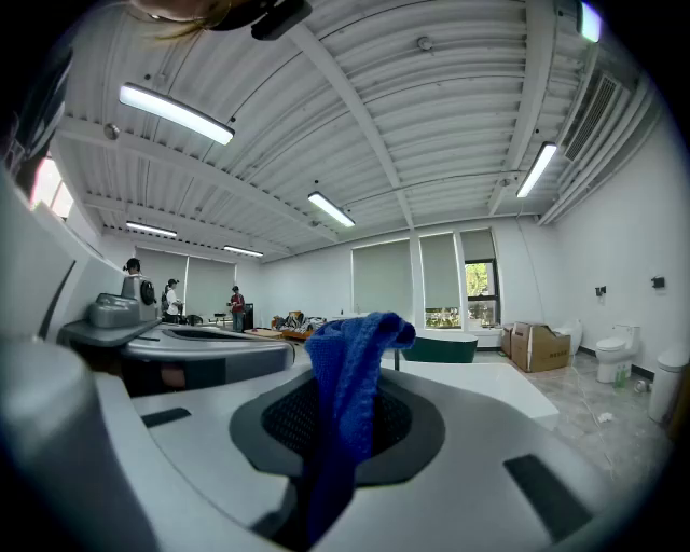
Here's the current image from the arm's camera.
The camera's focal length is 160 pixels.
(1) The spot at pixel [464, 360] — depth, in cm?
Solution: The depth is 174.0 cm.
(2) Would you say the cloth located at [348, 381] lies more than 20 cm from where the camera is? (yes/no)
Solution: no
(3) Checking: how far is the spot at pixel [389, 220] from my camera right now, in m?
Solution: It's 3.505 m away.
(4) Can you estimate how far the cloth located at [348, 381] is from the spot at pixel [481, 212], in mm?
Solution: Looks like 4152 mm.
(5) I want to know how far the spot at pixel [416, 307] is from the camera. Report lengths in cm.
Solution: It's about 346.1 cm away.
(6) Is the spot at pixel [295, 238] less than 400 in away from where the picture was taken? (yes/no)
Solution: yes
